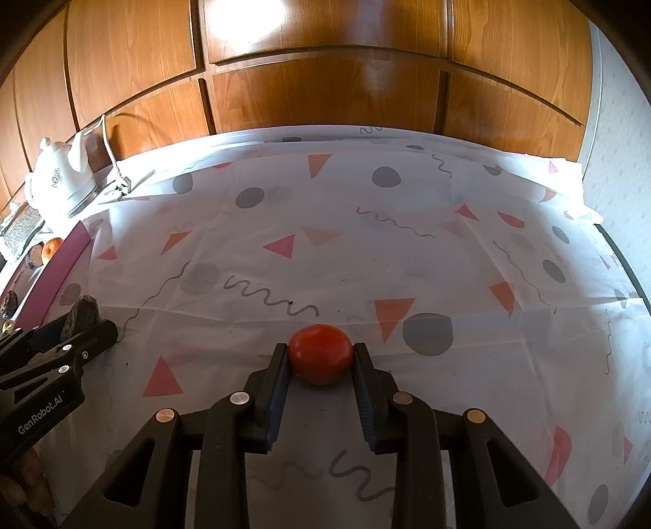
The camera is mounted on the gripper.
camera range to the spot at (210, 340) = 0.13 m
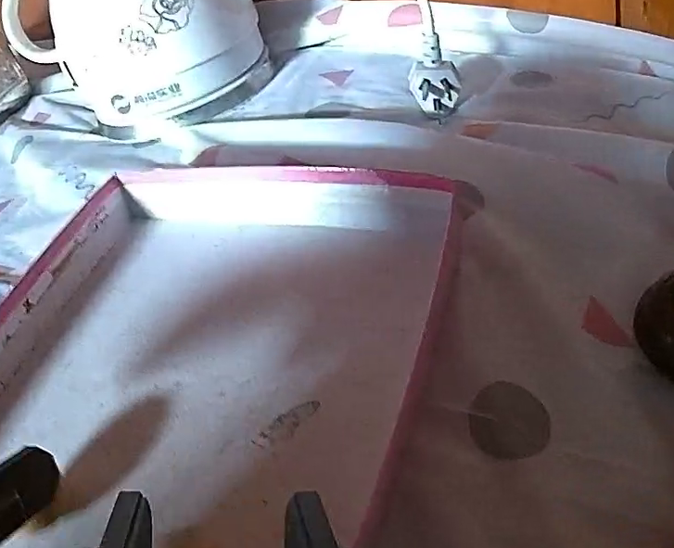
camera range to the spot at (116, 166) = 0.36 m
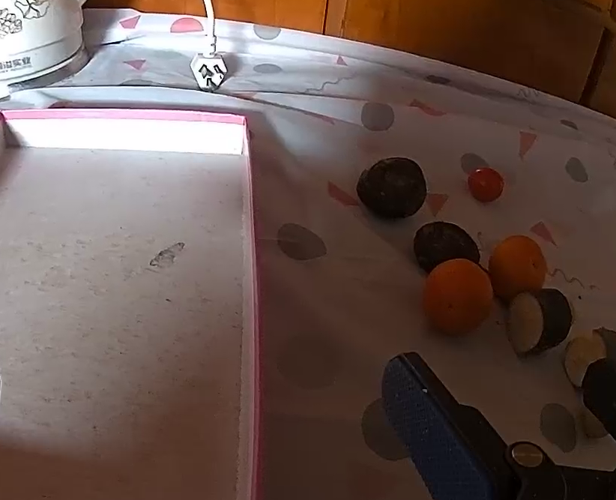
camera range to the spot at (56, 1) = 0.33 m
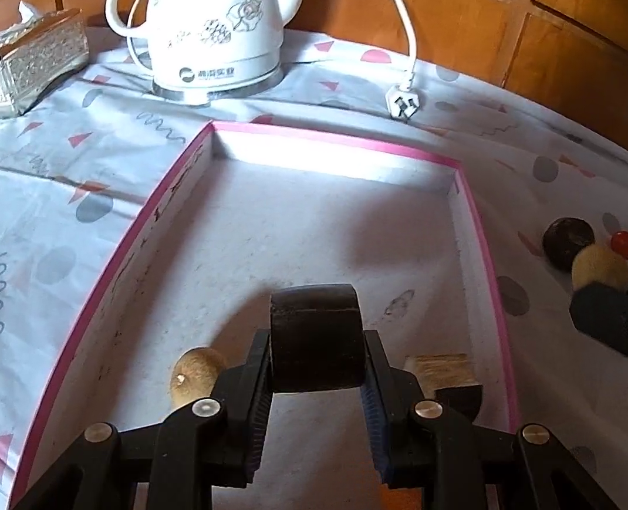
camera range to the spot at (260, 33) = 0.30 m
